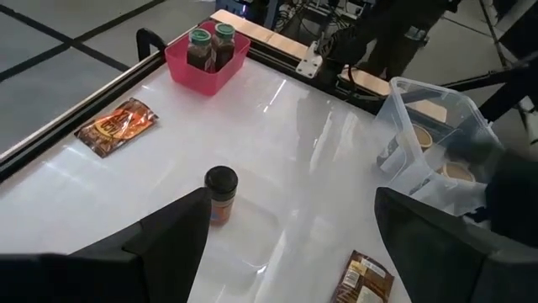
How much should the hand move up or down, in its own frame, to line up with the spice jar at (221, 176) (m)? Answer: Down by 0.097m
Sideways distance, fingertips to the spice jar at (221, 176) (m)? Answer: Left by 0.076m
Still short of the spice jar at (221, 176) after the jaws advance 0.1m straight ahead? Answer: Yes
